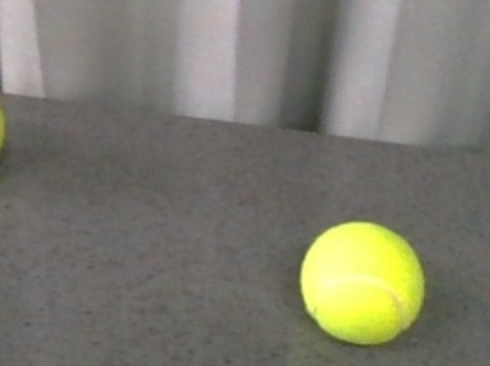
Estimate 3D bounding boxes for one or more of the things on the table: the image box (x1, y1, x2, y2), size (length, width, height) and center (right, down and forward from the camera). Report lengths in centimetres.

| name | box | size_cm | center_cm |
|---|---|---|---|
| yellow tennis ball | [300, 222, 424, 346] | [6.4, 4.1, 6.3] | [6.2, 6.4, 46.8] |

